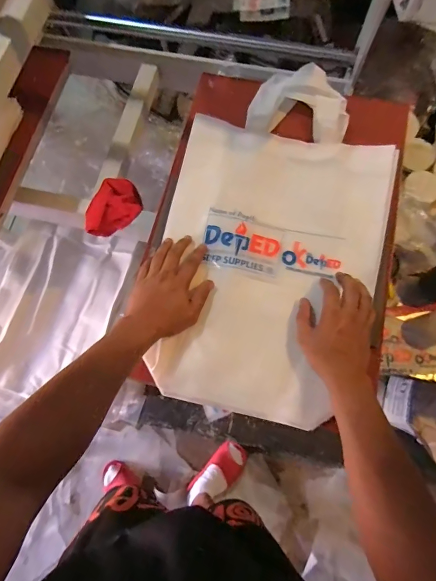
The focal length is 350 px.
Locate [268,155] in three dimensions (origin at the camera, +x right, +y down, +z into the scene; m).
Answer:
(0.088, -0.237, 0.615)

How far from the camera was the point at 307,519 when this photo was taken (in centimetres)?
127.5

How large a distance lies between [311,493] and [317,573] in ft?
0.810

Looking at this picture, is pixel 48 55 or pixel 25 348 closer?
pixel 48 55

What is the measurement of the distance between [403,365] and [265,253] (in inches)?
24.80

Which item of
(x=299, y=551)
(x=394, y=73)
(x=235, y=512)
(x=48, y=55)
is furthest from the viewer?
(x=299, y=551)

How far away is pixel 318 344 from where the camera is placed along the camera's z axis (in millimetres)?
500

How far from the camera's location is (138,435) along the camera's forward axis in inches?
53.41

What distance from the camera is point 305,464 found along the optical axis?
4.334 ft

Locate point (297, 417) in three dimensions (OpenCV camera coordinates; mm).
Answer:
(114, 182, 505)

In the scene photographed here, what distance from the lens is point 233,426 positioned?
1323mm

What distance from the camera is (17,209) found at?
101.8cm

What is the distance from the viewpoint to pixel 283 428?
136.2 centimetres

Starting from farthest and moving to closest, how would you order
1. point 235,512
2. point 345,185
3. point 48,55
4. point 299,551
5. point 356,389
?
point 299,551 > point 235,512 > point 48,55 > point 345,185 > point 356,389

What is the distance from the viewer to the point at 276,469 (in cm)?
134.8

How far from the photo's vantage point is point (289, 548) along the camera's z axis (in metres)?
1.266

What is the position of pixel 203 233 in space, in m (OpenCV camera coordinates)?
(-0.024, -0.095, 0.590)

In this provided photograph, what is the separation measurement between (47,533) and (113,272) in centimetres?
104.2

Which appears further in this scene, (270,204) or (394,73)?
(394,73)

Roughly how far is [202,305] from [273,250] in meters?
0.149

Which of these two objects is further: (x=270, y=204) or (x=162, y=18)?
(x=162, y=18)

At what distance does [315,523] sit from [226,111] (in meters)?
1.365

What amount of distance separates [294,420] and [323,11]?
3.196 ft
